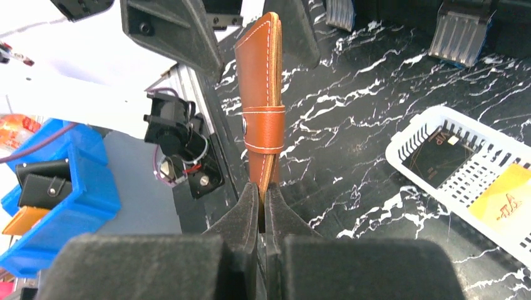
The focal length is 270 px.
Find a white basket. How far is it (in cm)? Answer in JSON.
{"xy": [502, 151], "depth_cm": 32.0}
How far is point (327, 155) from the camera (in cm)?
44.1
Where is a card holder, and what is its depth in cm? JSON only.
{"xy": [45, 190], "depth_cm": 55.5}
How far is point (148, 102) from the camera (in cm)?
43.6
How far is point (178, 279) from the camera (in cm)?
3.1
